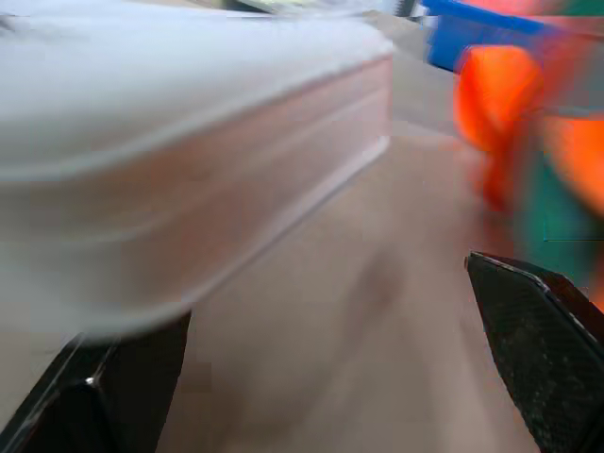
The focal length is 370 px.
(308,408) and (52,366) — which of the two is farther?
(308,408)

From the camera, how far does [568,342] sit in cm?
6.2

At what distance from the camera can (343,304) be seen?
0.121 meters

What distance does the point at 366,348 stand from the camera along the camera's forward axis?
11.1 centimetres

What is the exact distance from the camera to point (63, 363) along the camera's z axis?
6.2cm

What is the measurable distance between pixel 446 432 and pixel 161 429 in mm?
71

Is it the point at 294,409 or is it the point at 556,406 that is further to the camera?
the point at 294,409

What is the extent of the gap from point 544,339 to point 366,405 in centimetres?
4.9

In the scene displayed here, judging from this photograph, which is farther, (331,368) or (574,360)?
(331,368)

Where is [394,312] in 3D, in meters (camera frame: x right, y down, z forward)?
(0.032, 0.029, 0.122)

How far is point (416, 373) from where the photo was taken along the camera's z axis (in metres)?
0.107

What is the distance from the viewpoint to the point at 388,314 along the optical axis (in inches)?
4.78

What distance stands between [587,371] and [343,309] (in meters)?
0.069

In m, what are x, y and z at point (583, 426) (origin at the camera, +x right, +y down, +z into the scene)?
(0.047, 0.033, 0.061)

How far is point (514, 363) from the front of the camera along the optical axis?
7.7cm

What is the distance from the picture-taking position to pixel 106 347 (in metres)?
0.064

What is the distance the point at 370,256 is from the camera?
139mm

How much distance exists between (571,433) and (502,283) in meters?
0.030

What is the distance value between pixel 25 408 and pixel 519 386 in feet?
0.296

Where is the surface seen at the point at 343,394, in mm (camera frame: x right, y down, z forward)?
(13, 45, 100)
